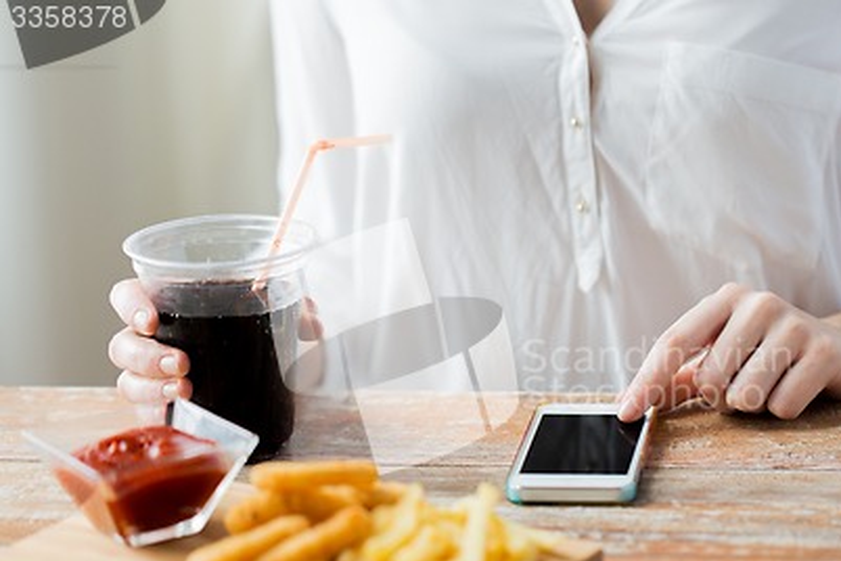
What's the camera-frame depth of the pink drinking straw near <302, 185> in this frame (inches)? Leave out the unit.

45.4

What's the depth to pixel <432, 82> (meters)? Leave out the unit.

1.379

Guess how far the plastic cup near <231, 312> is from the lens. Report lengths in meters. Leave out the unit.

1.114

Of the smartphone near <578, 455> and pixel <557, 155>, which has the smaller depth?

smartphone near <578, 455>

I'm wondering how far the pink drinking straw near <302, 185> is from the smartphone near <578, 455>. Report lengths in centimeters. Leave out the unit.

19.6

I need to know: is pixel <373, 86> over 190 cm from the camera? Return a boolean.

false

